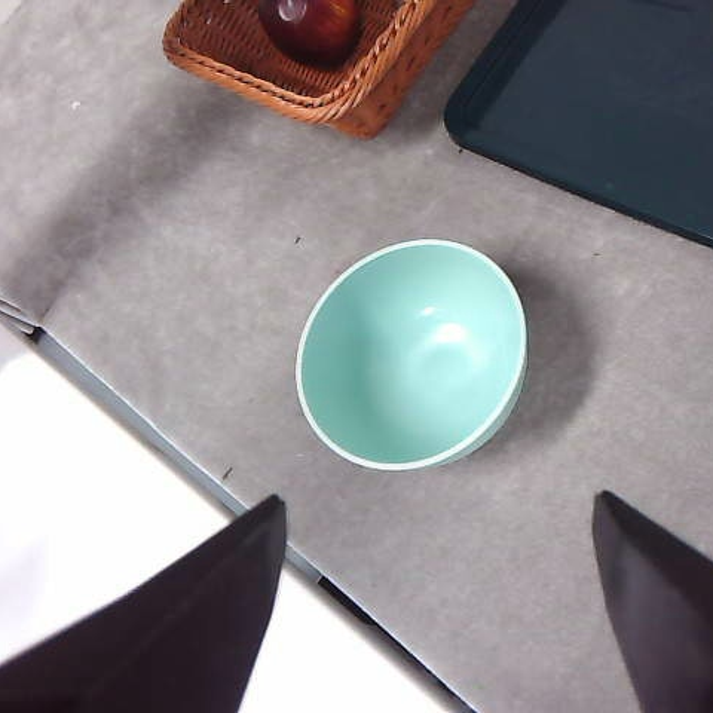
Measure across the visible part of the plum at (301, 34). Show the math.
Real span: about 6.3 cm
Endpoints: (266, 34), (360, 34)
Span in pixels = 360 - 266 = 94 px
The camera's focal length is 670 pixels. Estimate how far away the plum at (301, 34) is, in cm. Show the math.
Distance from the camera = focal length * real span / span in pixels = 670 * 6.3 / 94 = 44.9 cm
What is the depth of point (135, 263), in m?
0.492
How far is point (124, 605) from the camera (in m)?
0.084
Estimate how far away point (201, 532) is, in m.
0.392
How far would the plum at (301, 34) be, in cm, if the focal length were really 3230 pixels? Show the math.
Distance from the camera = focal length * real span / span in pixels = 3230 * 6.3 / 94 = 216.5 cm
